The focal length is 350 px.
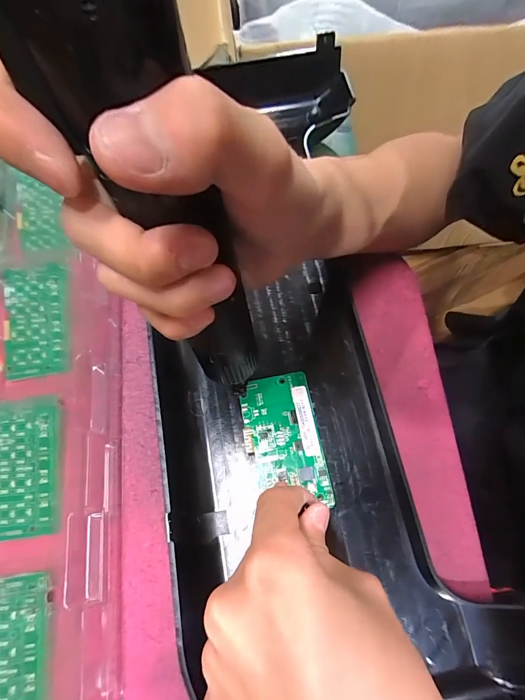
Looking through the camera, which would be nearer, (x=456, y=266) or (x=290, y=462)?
(x=290, y=462)

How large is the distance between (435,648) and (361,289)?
24.7cm

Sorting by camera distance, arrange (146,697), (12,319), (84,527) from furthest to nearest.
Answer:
(12,319)
(84,527)
(146,697)

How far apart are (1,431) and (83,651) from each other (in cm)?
15.3

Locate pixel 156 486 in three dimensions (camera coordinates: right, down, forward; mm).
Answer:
(-70, 97, 227)

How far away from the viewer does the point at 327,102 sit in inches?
14.98

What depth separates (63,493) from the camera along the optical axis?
0.742 ft

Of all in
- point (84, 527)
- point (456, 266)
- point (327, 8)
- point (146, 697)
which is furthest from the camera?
point (456, 266)

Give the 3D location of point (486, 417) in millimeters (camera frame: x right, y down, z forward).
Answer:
(238, 78, 347)

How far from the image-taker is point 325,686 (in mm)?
83

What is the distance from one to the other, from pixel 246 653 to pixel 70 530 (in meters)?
0.165

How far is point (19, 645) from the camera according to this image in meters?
0.180

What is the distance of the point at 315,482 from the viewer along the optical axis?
0.210 m

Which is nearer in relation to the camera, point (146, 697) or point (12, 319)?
point (146, 697)

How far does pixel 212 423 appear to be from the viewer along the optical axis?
24.0 centimetres

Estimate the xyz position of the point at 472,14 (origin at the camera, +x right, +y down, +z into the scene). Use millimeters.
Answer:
(328, -487, 645)

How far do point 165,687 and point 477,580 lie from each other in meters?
0.193

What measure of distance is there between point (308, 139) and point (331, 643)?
1.205ft

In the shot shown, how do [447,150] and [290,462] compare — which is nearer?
[290,462]

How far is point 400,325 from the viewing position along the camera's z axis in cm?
27.2

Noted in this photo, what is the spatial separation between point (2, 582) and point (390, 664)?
22.6 centimetres

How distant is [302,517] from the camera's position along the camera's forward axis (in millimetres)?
159

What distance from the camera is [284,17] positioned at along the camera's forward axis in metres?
0.582
